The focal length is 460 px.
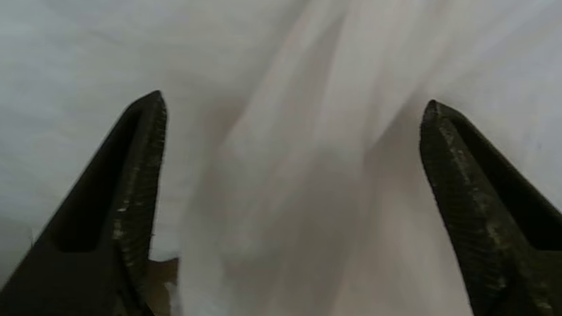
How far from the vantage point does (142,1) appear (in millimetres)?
130

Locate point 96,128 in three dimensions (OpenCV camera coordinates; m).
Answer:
(-0.062, -0.010, 0.150)

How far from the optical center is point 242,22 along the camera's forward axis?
134 mm

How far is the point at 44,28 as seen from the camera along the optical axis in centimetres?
13.4

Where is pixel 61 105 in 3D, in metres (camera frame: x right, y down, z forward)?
(-0.072, -0.017, 0.146)

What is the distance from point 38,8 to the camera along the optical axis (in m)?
0.130

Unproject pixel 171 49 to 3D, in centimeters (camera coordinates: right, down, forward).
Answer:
(-3.4, -3.3, 13.8)

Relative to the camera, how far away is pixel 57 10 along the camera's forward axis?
0.429 feet

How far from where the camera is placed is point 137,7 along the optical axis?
0.428 feet

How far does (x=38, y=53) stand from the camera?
138 millimetres

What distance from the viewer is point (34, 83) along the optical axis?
142 millimetres

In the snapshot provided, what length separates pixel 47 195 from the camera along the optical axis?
15.9 centimetres
